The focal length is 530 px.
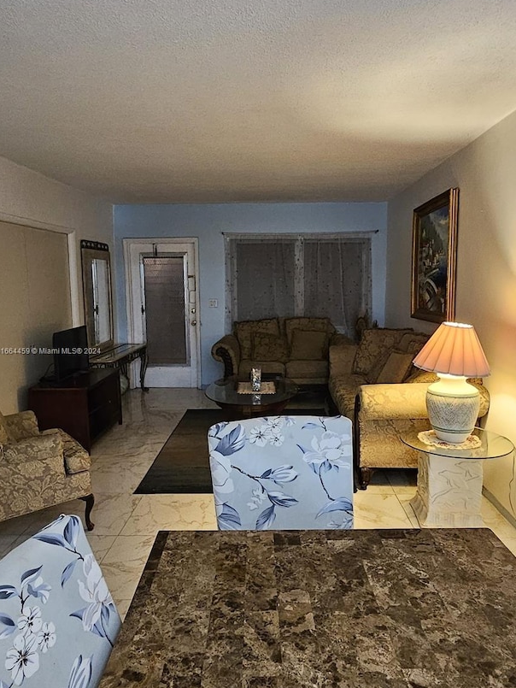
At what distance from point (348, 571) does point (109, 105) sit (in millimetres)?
2579

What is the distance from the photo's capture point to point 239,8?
5.88ft

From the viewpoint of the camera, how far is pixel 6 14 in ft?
6.03

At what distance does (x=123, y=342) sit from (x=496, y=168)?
5.05 metres

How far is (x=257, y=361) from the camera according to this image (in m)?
6.41

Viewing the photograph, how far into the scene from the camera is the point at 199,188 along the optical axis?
218 inches

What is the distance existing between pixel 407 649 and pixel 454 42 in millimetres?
2108

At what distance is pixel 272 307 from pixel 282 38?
496cm

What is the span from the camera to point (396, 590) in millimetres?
1175

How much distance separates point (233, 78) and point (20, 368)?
297cm

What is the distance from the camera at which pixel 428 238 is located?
16.1 ft

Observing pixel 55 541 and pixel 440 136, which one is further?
pixel 440 136

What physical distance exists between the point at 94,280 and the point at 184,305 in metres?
1.32

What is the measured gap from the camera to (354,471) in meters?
4.01

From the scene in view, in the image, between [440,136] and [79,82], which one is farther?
[440,136]

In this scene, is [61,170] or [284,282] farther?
[284,282]

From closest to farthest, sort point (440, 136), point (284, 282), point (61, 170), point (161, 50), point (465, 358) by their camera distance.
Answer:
point (161, 50), point (465, 358), point (440, 136), point (61, 170), point (284, 282)

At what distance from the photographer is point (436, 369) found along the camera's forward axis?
2953 mm

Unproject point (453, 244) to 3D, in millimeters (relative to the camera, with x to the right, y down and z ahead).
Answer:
(1531, -776, 4153)

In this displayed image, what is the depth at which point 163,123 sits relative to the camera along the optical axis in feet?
10.3

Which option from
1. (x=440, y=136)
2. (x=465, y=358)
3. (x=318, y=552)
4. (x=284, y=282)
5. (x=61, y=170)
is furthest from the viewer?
(x=284, y=282)

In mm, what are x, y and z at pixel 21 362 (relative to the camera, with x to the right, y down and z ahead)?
(-1921, 154, 4330)

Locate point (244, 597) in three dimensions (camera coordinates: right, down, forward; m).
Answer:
(-0.03, 0.55, 1.15)
